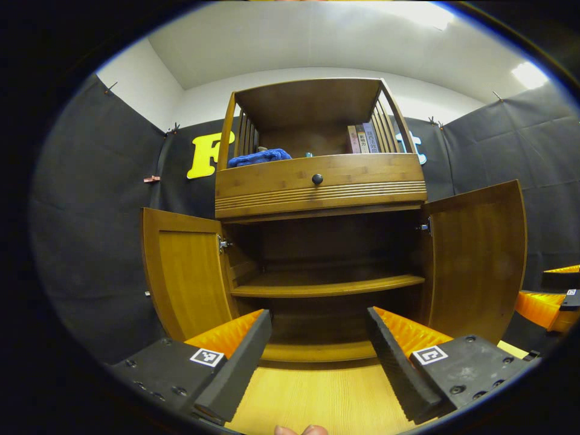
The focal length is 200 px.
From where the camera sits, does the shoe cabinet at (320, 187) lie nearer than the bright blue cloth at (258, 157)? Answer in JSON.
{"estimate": true}

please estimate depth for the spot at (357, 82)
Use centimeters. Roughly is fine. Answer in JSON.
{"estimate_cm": 54}

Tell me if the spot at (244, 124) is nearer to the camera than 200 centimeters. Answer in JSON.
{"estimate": true}

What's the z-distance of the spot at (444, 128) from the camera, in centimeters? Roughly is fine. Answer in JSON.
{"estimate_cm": 93}

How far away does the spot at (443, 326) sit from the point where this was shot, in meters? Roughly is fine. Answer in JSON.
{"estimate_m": 0.27}

